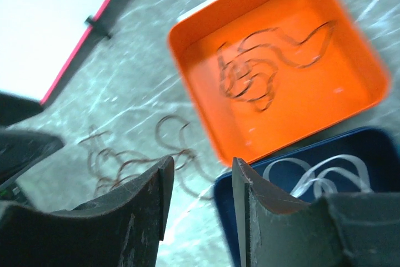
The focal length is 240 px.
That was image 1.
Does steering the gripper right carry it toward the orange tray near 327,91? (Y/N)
Y.
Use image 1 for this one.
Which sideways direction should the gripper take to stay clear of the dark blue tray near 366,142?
left
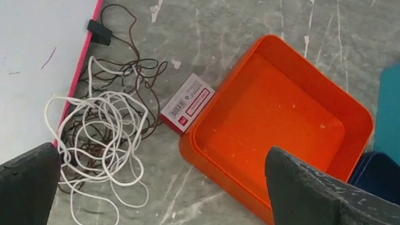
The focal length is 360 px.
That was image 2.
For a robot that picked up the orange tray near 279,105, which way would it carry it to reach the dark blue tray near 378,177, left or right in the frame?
right
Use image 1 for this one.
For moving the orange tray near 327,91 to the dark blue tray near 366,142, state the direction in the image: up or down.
down
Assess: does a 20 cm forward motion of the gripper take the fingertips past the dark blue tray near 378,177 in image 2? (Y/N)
Y.
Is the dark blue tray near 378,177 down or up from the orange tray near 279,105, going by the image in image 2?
down
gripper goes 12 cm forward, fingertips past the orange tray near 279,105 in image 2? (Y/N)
N.
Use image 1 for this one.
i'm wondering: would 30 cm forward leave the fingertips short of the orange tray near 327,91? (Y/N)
N.
